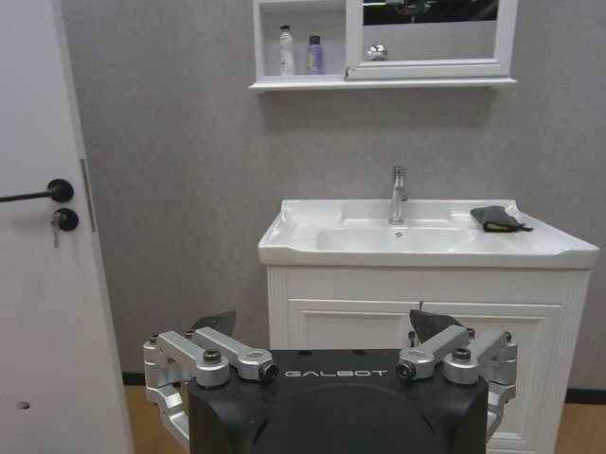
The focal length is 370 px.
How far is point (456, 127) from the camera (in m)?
1.23
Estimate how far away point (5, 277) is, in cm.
84.7
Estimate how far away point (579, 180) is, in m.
1.24
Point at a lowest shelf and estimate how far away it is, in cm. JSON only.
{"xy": [322, 83], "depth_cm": 110.8}
